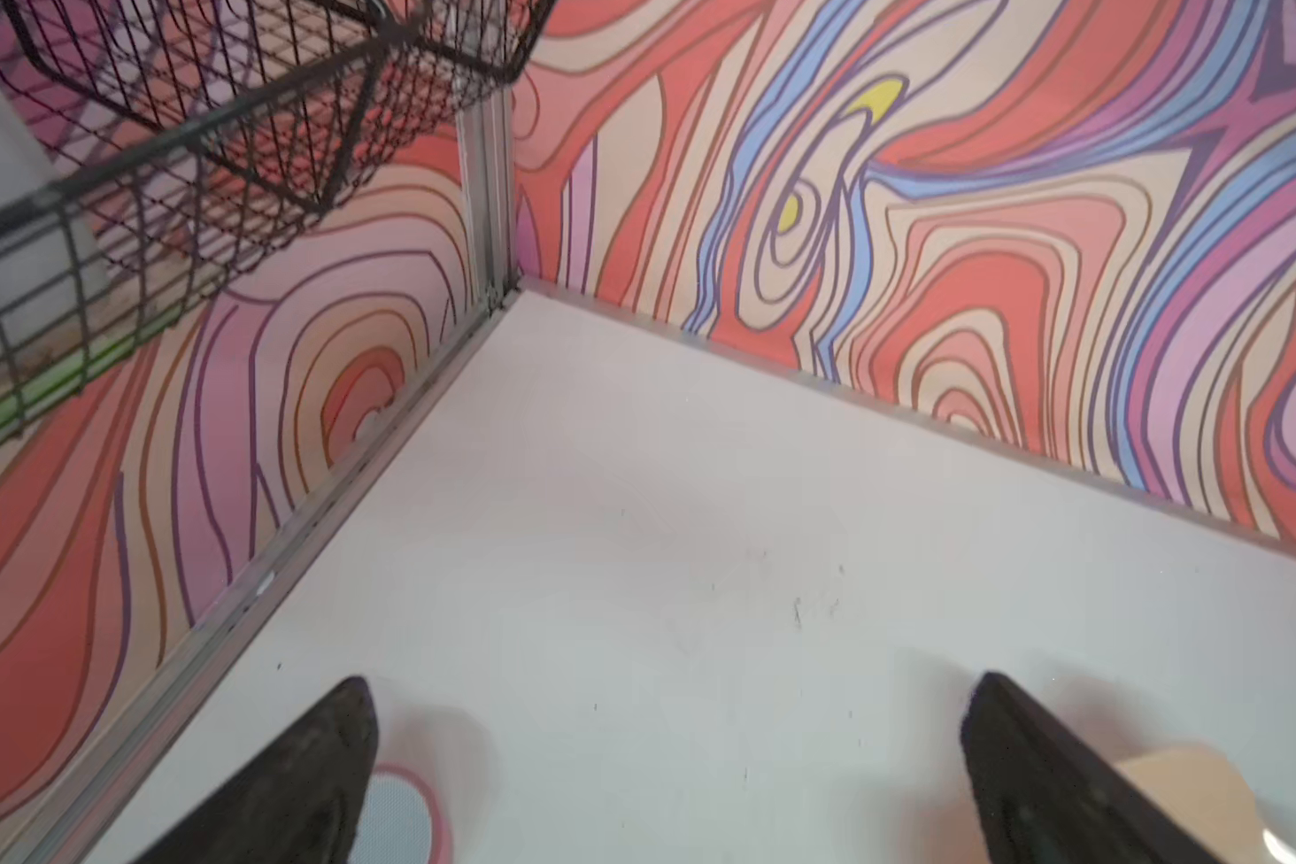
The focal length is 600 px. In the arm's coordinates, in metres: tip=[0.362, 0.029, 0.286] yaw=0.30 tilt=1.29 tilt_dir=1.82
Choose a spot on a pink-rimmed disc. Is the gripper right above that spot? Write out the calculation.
Pink-rimmed disc: at (401, 838)
Where the gripper would land: below the picture
Offset right in the picture ≈ -0.072 m
Offset up in the picture ≈ 0.027 m
Picture right, in the arm's axes = (cos(yaw), sin(yaw)) = (cos(0.30), sin(0.30)) = (0.955, 0.296)
Picture up, in the arm's axes = (-sin(yaw), cos(yaw)) = (-0.296, 0.955)
Move = offset right × picture right + offset up × picture up = -0.072 × (0.955, 0.296) + 0.027 × (-0.296, 0.955) = (-0.077, 0.004) m
New position = tip + move = (0.362, 0.029) + (-0.077, 0.004) = (0.285, 0.033) m
Length of the move = √((-0.077)² + 0.004²) = 0.077 m
Lined up (within 0.02 m)? 0.077 ≥ 0.02, so no
